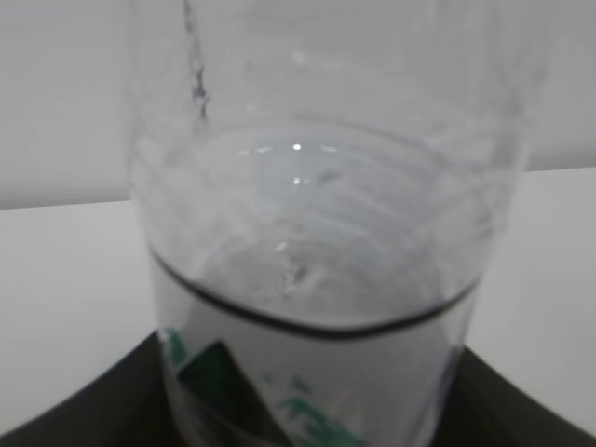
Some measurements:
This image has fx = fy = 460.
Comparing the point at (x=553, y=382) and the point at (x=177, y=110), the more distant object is the point at (x=177, y=110).
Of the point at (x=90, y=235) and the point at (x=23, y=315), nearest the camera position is the point at (x=23, y=315).
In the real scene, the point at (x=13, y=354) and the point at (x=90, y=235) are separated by 9.7 cm, point to point.
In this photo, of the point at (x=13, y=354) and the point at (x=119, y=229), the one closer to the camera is the point at (x=13, y=354).
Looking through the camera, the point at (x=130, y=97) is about 30.6 cm away.
